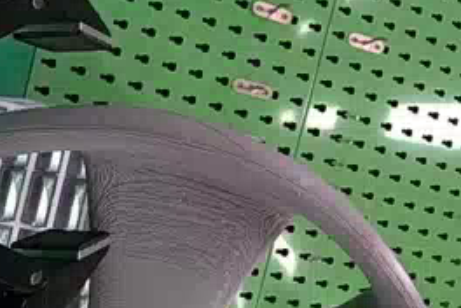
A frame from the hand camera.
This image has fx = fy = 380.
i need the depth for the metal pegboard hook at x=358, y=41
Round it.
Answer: About 29 in.
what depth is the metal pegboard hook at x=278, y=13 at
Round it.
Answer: About 28 in.
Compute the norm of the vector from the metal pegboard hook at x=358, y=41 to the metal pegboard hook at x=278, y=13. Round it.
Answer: About 7 in.
